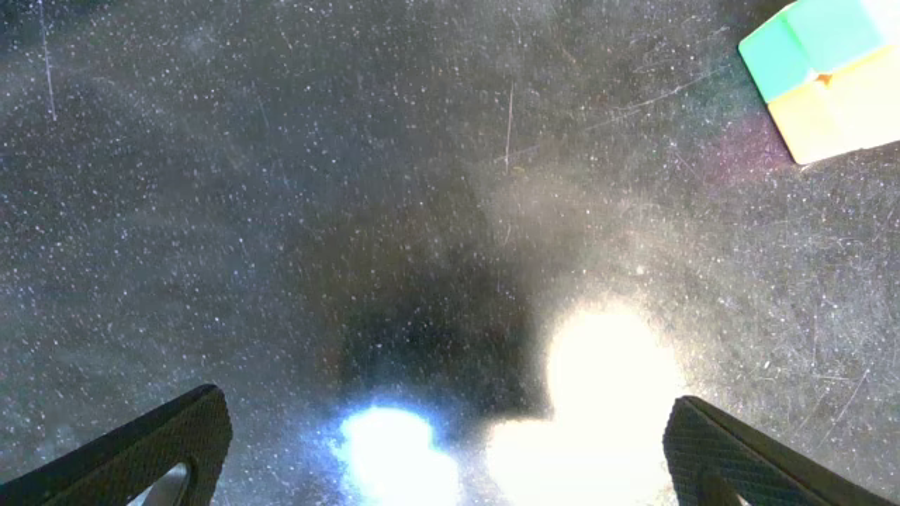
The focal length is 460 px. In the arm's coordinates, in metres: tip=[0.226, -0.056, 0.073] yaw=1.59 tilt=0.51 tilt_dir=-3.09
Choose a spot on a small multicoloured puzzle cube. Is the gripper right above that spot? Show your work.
Small multicoloured puzzle cube: pixel (820, 55)
Going straight down, the gripper lands at: (453, 344)
Error right in the picture ≈ 0.110 m
Error up in the picture ≈ 0.095 m
Picture right, in the arm's axes = (cos(yaw), sin(yaw)) = (cos(1.59), sin(1.59)) = (-0.019, 1.000)
Picture up, in the arm's axes = (-sin(yaw), cos(yaw)) = (-1.000, -0.019)
Move = error right × picture right + error up × picture up = 0.110 × (-0.019, 1.000) + 0.095 × (-1.000, -0.019) = (-0.097, 0.108) m
New position = tip + move = (0.226, -0.056) + (-0.097, 0.108) = (0.129, 0.052) m
Distance to move = √((-0.097)² + 0.108²) = 0.145 m
Lined up (within 0.02 m)? 0.145 ≥ 0.02, so no
